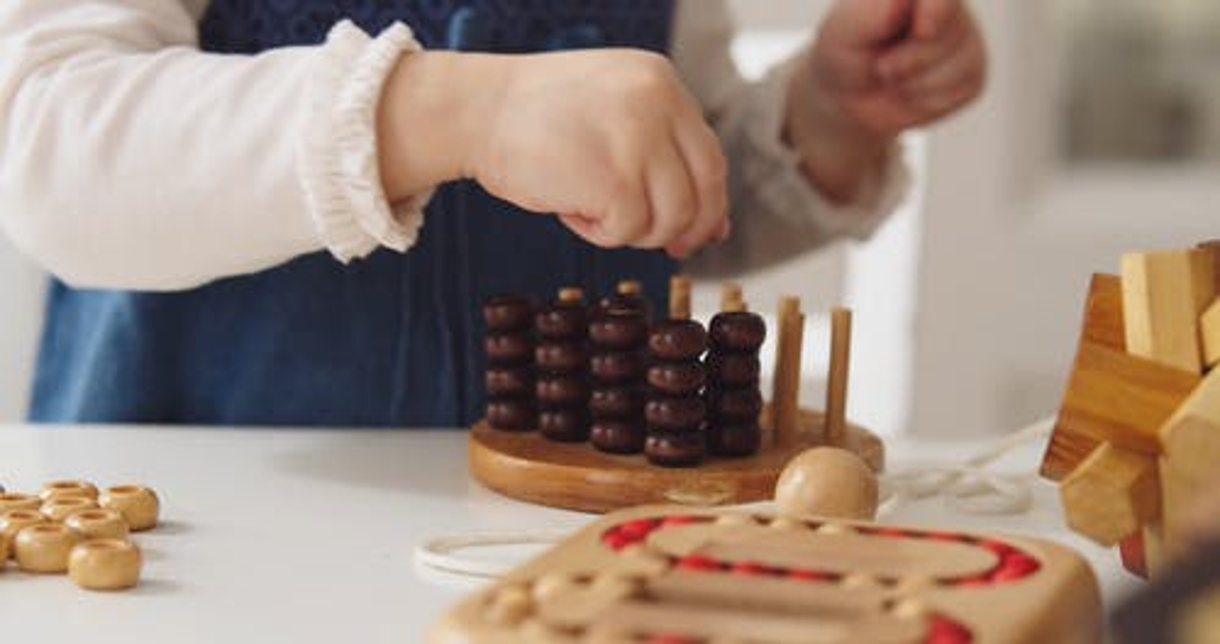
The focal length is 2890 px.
Q1. how far away is the wooden puzzle block located at (1094, 335) from the ruffled shirt cuff located at (355, 147)
Tell me briefly.
A1. Approximately 273 millimetres.

Q2. What is the longest measurement of the abacus wooden base? Tell me briefly.
A2. Around 126 millimetres long.

Q3. Can I get the width of the abacus vertical peg located at (786, 372)? Tell me briefly.
A3. That'd be about 7 millimetres.

Q4. Which sits further from the lens, the wooden puzzle block located at (1094, 335) or the ruffled shirt cuff located at (355, 147)? Tell me briefly.
A4. I think the ruffled shirt cuff.

